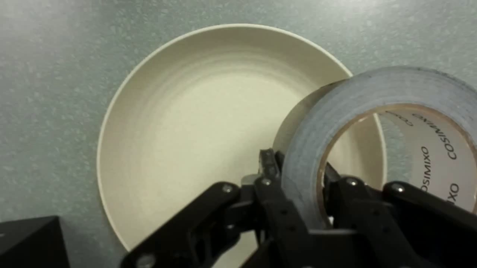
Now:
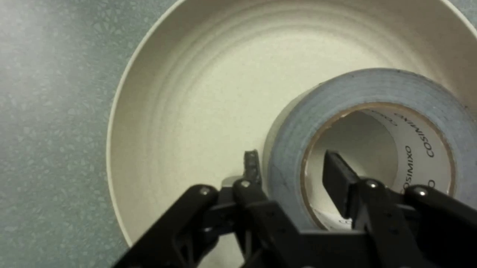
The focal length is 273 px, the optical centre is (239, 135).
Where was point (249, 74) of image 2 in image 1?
[222, 99]
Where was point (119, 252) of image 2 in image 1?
[92, 207]
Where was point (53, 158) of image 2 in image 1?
[54, 122]
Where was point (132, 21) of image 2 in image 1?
[142, 31]
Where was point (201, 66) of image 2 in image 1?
[188, 83]
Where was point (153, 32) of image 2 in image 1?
[156, 55]
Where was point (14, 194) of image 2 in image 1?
[16, 142]
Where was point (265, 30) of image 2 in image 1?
[242, 69]
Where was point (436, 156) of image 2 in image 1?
moved
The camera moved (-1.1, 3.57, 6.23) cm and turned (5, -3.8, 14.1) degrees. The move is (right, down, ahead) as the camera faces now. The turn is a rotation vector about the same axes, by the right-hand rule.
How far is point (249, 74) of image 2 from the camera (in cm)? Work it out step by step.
Same point in image 1: (222, 99)
Lens distortion: small
Corrected for the turn = (222, 99) rotated by (-5, 3.8, -14.1) degrees = (235, 126)
Parallax in y = 126 - 74 = 52 px
Pixels from centre = 126 - 135 = -9 px
Depth = (focal length · move down - pixels from centre · move ahead) / parallax = (273 · 3.57 - (-9) · 6.23) / 52 = (974.61 - (-56.07)) / 52 = 1030.68 / 52 = 19.8 cm
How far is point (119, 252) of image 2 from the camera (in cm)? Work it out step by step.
Same point in image 1: (92, 207)
Lens distortion: small
Corrected for the turn = (92, 207) rotated by (-5, 3.8, -14.1) degrees = (135, 262)
Parallax in x = 135 - 119 = 16 px
Pixels from centre = 135 - 239 = -104 px
Depth = (focal length · move right - pixels from centre · move ahead) / parallax = (273 · (-1.1) - (-104) · 6.23) / 16 = (-300.3 - (-647.92)) / 16 = 347.62 / 16 = 21.7 cm
